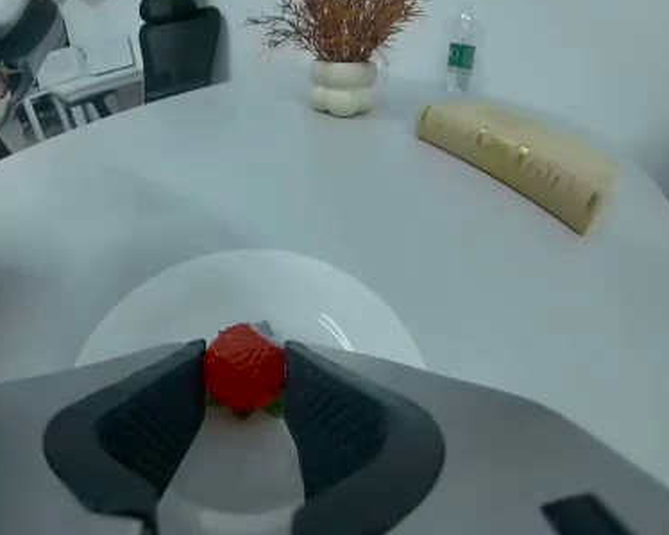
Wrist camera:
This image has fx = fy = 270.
The direct distance between the pale grey tabletop at (428, 229) and the spot at pixel (403, 330) works out to 98 mm.
The camera depth at the small red strawberry at (244, 364) is 102 mm.
The small red strawberry at (244, 364) lies at a distance from the round white plate at (195, 297) of about 52 mm.
